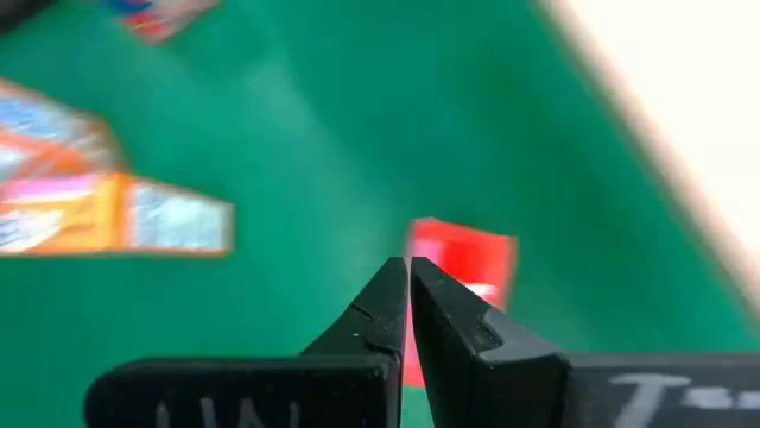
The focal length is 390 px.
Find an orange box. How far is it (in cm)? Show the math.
Position in the image: (90, 213)
Opposite edges: (115, 172), (115, 251)
Apparent size = 251 − 172 = 79 px
True size ≈ 4.3 cm
Depth = focal length × true size / apparent size = 390 × 4.3 / 79 = 21.2 cm
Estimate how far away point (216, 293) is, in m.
0.318
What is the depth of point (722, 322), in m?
0.251
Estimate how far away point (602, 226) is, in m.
0.272
